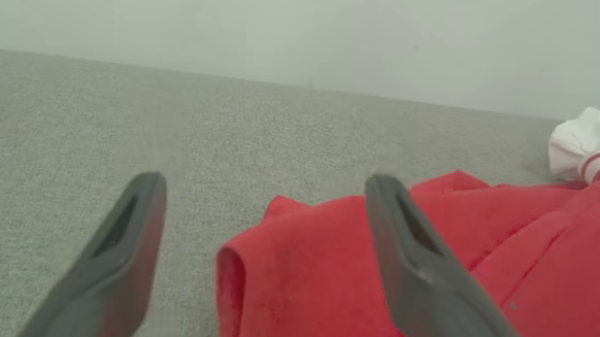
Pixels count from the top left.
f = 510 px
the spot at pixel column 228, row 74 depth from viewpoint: 617 mm
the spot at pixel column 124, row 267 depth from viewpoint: 78 mm
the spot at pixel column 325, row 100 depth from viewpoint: 420 mm
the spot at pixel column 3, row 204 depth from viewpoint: 235 mm
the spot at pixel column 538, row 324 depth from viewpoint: 211 mm
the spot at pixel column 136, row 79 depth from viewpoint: 387 mm
